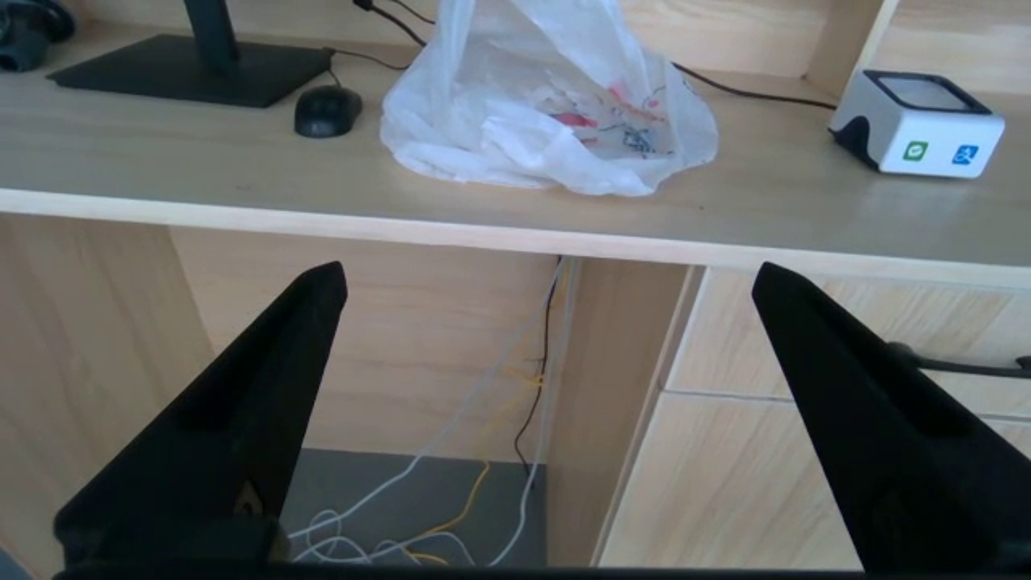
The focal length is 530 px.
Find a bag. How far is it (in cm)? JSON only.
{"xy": [495, 73], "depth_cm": 60.0}
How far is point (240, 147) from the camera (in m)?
0.45
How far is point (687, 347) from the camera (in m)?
0.44
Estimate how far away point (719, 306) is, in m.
0.41
